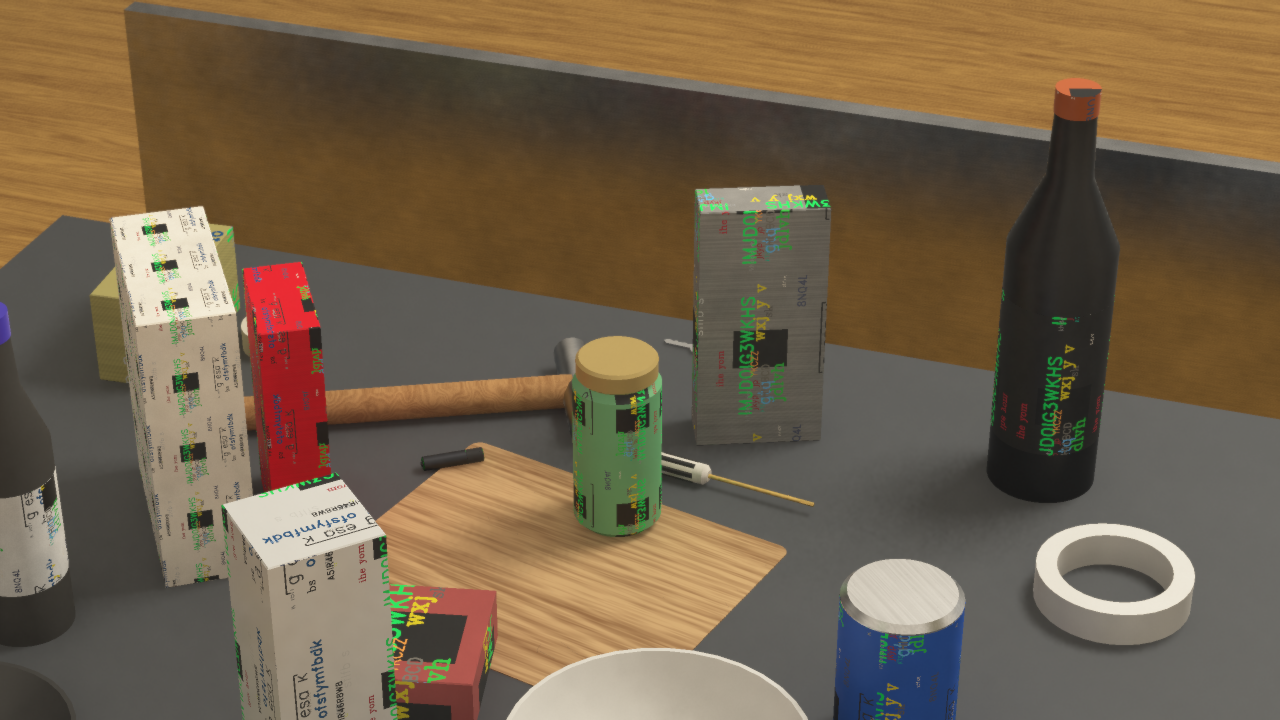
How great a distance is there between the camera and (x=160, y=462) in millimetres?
1619

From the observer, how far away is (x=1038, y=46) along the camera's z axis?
4.130 metres

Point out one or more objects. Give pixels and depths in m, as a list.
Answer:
- box (286, 375): 1.640 m

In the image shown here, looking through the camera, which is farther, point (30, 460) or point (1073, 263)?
point (1073, 263)

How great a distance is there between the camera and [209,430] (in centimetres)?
161.8

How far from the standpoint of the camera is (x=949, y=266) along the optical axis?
2.057 metres

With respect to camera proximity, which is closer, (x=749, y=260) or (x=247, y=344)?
(x=749, y=260)

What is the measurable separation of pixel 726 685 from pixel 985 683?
179 mm

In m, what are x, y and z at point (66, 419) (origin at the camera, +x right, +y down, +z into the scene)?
(-0.423, 0.044, 1.850)

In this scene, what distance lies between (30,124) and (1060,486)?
2.490 m

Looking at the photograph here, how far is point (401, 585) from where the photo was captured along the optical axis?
160.8cm

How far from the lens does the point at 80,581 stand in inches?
65.97

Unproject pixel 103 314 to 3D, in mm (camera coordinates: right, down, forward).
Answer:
(-399, -34, 1866)

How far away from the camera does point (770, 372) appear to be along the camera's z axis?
1.793 meters

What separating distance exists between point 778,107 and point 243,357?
0.476 meters

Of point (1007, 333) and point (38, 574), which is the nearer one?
point (38, 574)

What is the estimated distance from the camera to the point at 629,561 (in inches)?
66.74

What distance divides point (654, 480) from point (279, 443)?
0.832ft
